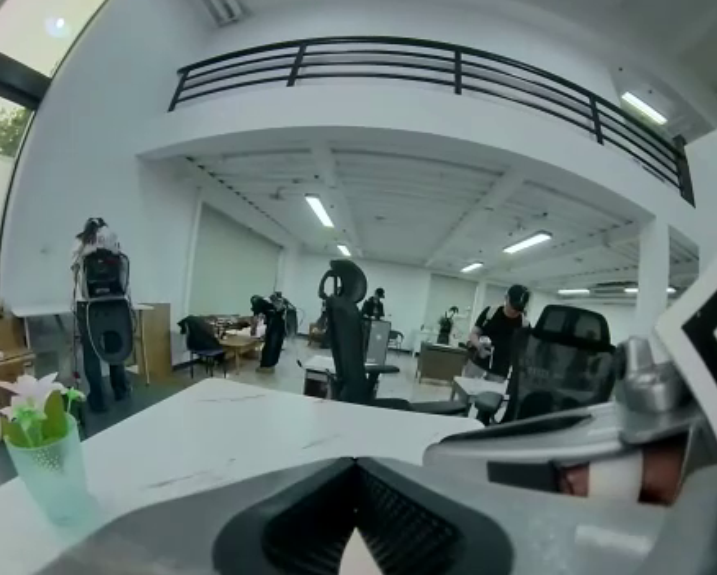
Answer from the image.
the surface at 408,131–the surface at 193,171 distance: 2.83 meters
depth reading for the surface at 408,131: 1.78 meters
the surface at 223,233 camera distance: 3.92 meters
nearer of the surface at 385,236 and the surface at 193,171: The surface at 193,171
